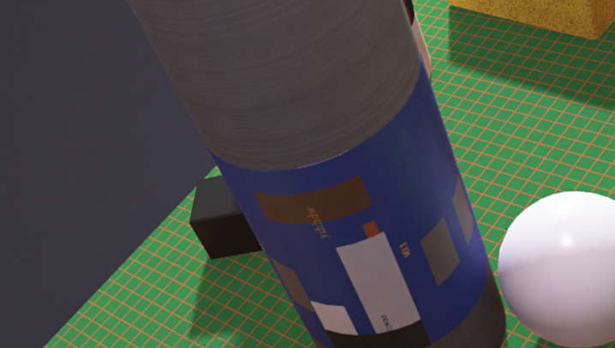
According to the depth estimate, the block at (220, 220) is 548 millimetres from the camera.
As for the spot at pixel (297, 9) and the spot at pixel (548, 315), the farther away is the spot at pixel (548, 315).
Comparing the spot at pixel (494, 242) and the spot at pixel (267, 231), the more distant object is the spot at pixel (494, 242).
